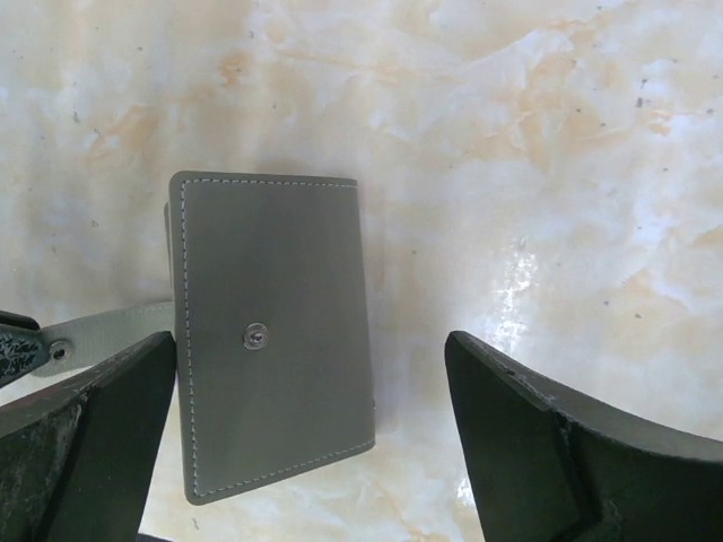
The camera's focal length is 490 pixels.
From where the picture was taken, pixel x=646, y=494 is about 0.06 meters away.
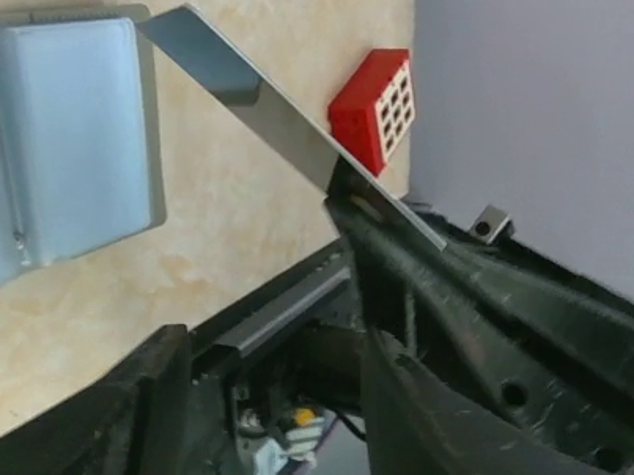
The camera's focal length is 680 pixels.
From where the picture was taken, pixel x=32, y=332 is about 0.29 meters away.
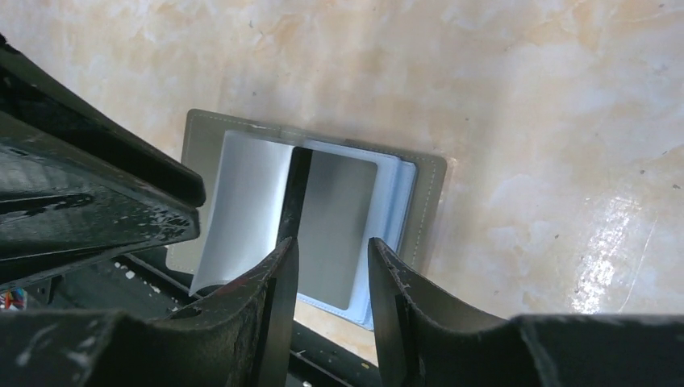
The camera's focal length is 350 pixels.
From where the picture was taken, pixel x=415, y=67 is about 0.19 meters away.
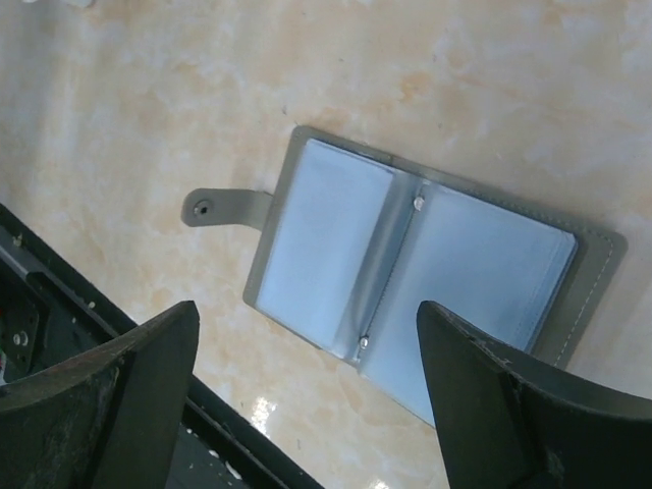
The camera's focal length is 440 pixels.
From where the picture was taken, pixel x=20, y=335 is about 0.38 meters away.
